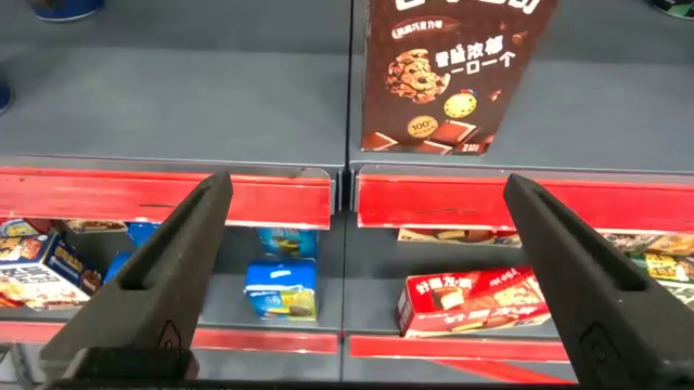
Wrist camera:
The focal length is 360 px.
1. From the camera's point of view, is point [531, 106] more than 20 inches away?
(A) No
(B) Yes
(A) No
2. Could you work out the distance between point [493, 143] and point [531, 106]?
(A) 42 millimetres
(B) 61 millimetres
(B) 61 millimetres
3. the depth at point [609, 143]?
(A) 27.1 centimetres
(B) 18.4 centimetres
(A) 27.1 centimetres
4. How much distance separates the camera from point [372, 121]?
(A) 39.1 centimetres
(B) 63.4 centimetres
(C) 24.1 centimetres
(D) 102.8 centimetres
(C) 24.1 centimetres
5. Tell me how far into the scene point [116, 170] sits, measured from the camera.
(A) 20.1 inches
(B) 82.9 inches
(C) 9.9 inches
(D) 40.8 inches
(C) 9.9 inches
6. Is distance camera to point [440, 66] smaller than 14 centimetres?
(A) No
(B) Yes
(A) No
